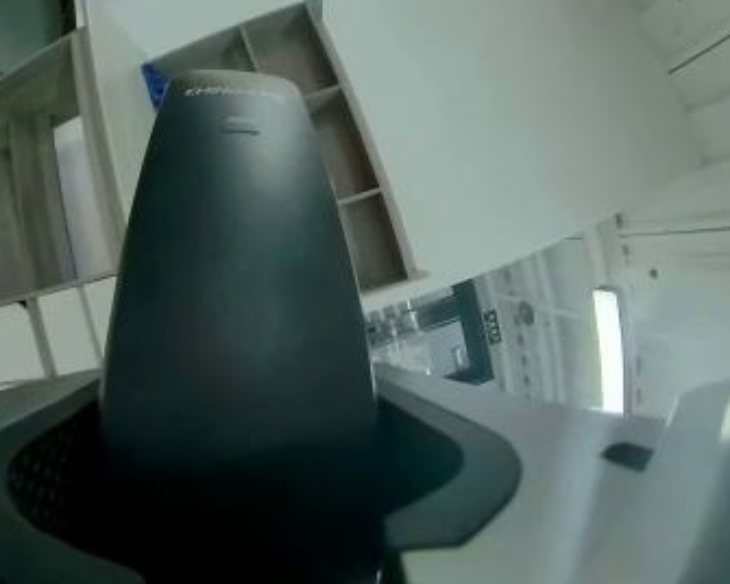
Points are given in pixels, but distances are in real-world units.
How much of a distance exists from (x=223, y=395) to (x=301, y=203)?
5.7 cm

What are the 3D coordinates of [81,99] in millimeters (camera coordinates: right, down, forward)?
(-555, -380, 418)

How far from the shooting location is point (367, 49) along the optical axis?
3.165 ft

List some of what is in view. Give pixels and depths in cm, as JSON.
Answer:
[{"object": "handset", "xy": [236, 295], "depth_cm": 8.1}]

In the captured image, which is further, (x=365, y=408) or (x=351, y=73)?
(x=351, y=73)

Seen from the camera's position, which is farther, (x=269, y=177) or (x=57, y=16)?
(x=57, y=16)

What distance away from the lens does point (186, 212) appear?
0.080 m

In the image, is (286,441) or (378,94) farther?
(378,94)

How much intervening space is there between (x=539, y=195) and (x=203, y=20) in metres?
1.366

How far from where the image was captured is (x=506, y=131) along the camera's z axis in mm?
1093

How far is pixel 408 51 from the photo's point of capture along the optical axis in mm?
995

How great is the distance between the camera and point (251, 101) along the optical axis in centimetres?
9.6

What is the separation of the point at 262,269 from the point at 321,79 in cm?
99.7

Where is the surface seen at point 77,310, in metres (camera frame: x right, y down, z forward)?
(-0.577, 0.075, 0.522)

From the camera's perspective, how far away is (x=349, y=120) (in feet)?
2.860

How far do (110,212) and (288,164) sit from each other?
58.0cm

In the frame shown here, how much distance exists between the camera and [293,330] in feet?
0.284

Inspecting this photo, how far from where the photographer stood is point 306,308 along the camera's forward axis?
8.9 cm
